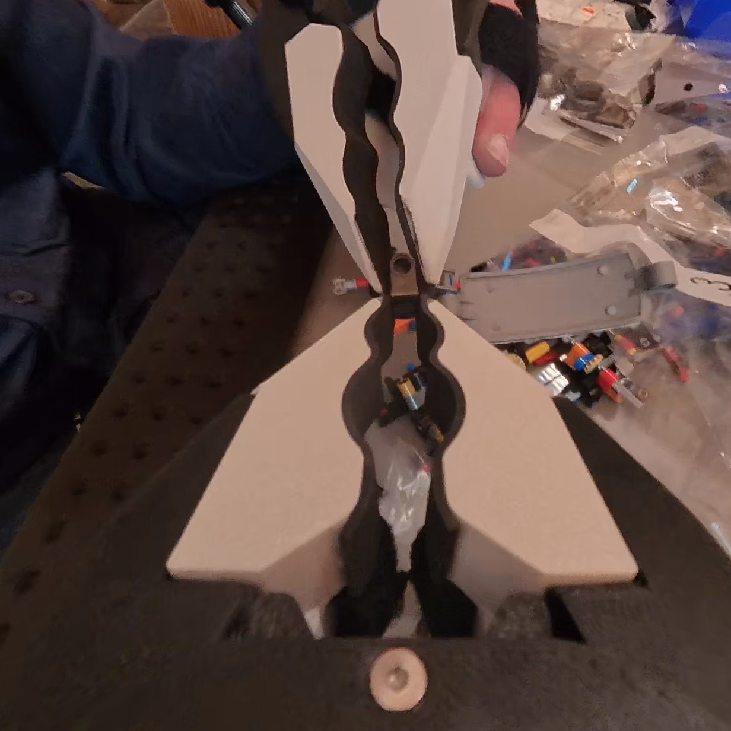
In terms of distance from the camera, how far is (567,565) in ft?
0.208

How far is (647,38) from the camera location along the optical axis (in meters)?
0.398

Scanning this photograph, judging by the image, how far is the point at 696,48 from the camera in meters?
0.363

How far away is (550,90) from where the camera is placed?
0.384 metres

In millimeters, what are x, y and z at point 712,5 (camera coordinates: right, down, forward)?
(340, -350, 422)

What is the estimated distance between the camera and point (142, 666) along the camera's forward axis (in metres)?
0.057

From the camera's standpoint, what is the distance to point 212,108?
33.3 centimetres

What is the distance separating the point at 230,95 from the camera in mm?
325

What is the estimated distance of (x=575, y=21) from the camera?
518 millimetres

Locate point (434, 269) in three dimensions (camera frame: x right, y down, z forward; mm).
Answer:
(22, -29, 140)

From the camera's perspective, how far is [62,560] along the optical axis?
0.234 metres

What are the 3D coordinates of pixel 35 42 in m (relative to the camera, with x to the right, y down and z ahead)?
(-0.212, -0.212, 0.325)
